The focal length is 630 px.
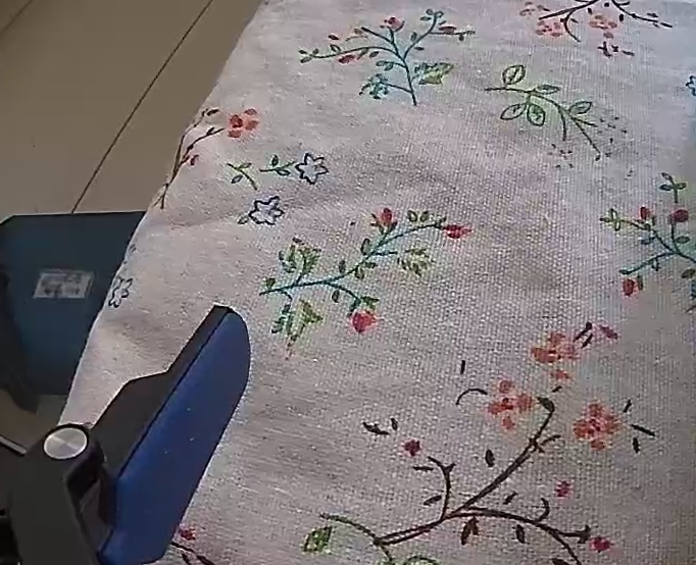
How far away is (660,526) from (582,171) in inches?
3.84

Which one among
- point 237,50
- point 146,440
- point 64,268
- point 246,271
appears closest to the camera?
point 146,440

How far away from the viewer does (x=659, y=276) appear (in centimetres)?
14.3

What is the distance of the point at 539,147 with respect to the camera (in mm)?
167

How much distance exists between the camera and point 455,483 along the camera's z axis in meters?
0.129

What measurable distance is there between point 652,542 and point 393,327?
0.077 metres

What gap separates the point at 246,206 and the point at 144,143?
716 millimetres

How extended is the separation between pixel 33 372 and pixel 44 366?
0.124 meters

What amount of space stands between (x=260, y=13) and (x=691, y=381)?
7.49 inches

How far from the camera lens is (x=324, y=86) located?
0.193 m

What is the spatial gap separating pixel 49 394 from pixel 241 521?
22.60 inches

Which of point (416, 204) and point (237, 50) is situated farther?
point (237, 50)

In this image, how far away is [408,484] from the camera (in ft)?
0.427

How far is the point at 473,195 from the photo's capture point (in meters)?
0.164

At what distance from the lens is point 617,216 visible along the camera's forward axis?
15.4 centimetres

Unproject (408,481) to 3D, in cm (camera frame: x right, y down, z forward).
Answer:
(1.1, 4.3, 13.0)

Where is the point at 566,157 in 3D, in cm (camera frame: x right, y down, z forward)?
(6.1, -3.4, 16.5)

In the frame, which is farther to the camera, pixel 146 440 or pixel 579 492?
pixel 579 492

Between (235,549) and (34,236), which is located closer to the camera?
(235,549)

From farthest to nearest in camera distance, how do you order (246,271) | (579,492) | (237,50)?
(237,50)
(246,271)
(579,492)

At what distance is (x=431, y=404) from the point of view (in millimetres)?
139

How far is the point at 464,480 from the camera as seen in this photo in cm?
12.9

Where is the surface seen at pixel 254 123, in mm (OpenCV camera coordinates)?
(-30, -47, 188)
